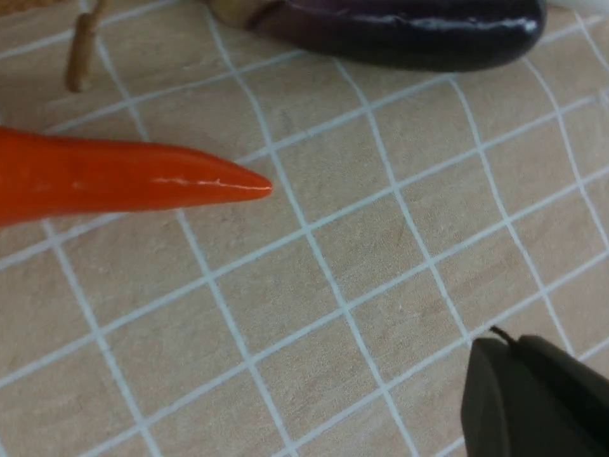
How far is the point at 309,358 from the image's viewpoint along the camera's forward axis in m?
0.25

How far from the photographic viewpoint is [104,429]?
0.22 metres

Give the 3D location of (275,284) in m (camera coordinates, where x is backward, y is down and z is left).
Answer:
(-0.248, 0.024, 0.013)

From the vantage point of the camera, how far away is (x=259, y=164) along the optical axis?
254 millimetres

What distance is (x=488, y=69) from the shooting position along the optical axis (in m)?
0.30

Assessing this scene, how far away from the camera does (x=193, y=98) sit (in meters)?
0.25

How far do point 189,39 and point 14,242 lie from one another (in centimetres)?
11.4

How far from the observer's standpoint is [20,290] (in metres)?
0.22

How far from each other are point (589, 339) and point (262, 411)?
0.17m

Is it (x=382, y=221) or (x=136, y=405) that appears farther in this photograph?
(x=382, y=221)

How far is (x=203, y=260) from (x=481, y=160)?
0.479 feet

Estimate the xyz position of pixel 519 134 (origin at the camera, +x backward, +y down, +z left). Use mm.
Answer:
(-297, -48, -109)

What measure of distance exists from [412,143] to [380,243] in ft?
0.17

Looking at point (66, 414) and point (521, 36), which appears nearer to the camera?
point (66, 414)

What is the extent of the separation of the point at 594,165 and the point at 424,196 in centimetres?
10.1

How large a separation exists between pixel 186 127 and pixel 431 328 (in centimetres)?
14.3

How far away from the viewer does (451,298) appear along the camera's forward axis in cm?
27.2

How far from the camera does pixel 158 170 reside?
0.21 meters

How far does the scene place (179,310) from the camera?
0.770 feet

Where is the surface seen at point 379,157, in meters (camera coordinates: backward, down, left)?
(-0.272, -0.034, -0.035)
